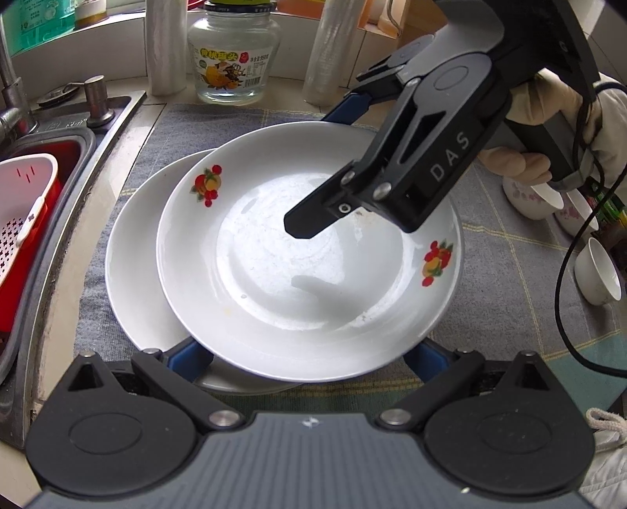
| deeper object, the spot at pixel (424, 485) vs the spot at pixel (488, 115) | the spot at pixel (488, 115) |
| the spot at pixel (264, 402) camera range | 161 mm |
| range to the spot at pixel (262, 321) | 154 mm |
